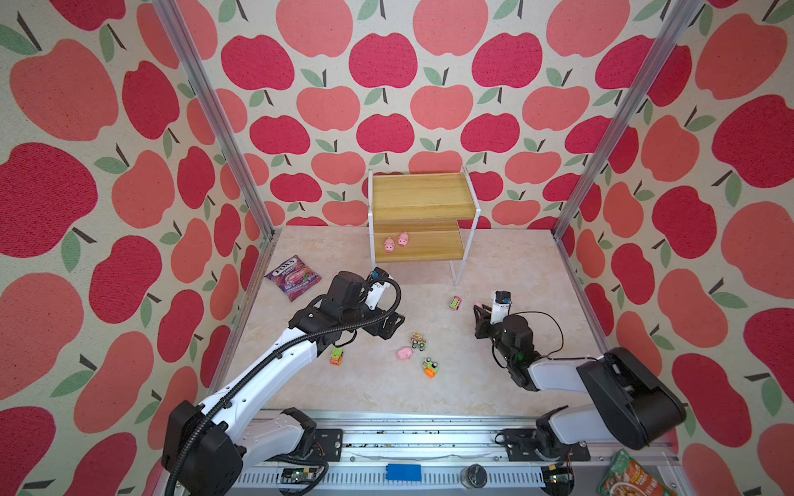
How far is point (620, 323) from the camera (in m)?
0.932
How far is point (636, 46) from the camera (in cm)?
78.2
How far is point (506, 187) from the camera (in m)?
1.129
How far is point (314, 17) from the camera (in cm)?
75.1
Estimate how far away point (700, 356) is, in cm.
67.8
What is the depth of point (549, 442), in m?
0.662
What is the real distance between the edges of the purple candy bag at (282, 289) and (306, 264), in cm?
11.8
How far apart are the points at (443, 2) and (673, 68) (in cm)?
60.0
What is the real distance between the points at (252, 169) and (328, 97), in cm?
38.4
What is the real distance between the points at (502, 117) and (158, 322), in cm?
108.3
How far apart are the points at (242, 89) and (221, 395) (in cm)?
81.6
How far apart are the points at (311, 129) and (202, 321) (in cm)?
65.4
